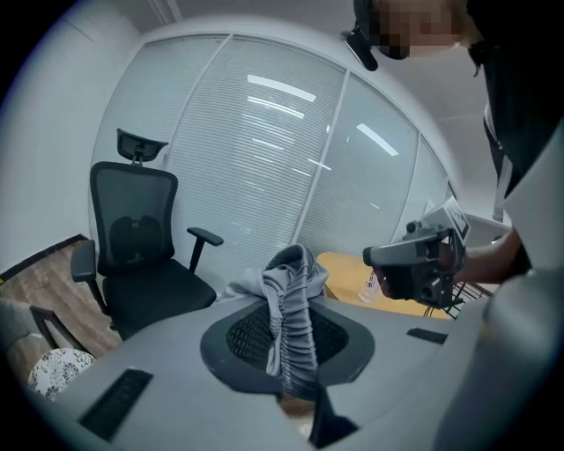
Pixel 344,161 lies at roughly 92.8cm from the camera.
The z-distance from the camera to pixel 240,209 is 93.5cm.
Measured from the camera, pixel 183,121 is 68.6cm away.
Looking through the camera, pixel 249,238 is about 100.5cm away.
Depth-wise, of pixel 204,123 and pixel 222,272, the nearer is pixel 204,123.
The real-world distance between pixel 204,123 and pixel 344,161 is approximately 107.6cm.
